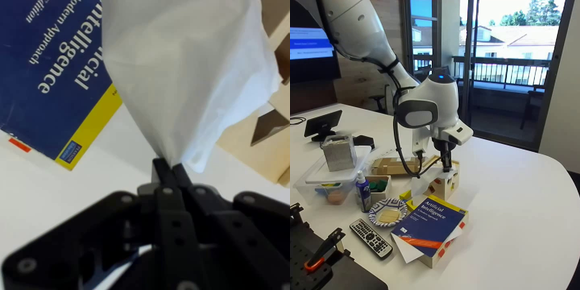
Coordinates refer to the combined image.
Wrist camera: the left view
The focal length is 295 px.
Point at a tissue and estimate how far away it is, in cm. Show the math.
Location: (190, 72)
Edges: (115, 86), (278, 86)
Span in the image = 278 - 115 = 163 px
True span ≈ 8.8 cm
Distance = focal length × true span / span in the image = 295 × 8.8 / 163 = 15.9 cm
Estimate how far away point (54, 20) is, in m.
0.277
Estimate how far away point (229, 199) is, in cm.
45.6
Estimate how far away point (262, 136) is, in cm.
30.2
